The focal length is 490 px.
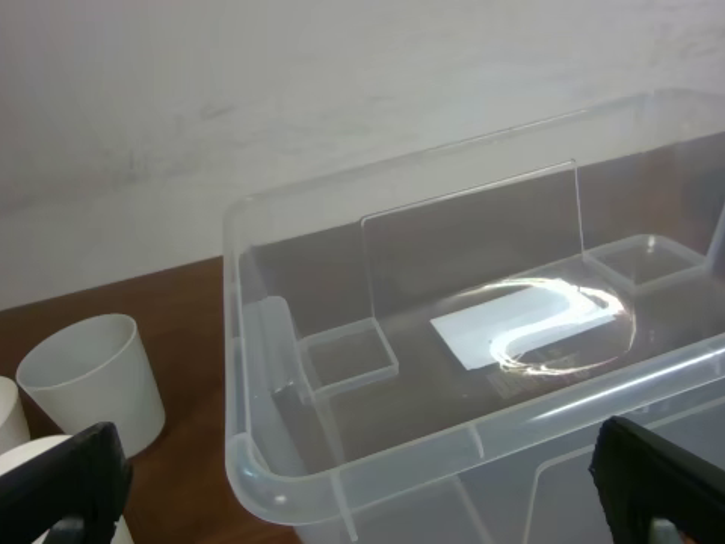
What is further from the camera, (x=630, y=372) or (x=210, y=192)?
(x=210, y=192)

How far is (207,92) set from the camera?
1.735ft

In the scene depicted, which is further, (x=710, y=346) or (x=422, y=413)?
(x=422, y=413)

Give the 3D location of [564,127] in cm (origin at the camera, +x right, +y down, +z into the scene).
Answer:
(15.6, -11.2, 37.8)

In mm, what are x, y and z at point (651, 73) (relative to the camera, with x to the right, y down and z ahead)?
(364, -250, 609)

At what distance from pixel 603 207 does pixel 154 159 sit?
46.4cm

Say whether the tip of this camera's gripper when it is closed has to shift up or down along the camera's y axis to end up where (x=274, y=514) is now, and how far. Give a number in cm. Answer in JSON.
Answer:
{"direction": "down", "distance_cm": 3.6}

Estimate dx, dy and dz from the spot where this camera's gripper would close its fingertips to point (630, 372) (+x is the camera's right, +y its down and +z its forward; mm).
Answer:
(86, -2, 59)

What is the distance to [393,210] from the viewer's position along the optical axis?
0.376 meters

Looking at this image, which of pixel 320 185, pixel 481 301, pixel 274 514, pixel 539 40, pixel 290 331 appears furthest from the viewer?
pixel 539 40

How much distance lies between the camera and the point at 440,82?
568 mm

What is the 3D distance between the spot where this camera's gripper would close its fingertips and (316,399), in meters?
0.267

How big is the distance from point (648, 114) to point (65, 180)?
22.87 inches

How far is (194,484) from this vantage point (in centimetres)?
31.2

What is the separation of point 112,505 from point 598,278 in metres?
0.410

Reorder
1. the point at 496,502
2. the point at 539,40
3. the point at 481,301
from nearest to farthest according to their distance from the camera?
1. the point at 496,502
2. the point at 481,301
3. the point at 539,40

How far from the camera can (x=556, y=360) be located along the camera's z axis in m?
0.343

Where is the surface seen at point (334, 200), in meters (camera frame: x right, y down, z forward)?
(-0.020, -0.053, 0.361)

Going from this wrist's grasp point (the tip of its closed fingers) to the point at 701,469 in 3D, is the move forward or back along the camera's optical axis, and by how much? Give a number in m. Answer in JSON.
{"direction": "back", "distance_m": 0.025}

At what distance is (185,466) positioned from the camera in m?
0.327

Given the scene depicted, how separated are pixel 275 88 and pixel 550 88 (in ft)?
1.084

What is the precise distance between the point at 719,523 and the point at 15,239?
671 millimetres

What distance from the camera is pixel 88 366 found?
35.2 centimetres

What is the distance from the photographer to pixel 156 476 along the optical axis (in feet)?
1.061

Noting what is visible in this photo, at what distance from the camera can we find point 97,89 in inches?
20.06

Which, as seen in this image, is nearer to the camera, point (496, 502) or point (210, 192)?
point (496, 502)

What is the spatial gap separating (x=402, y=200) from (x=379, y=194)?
19 millimetres
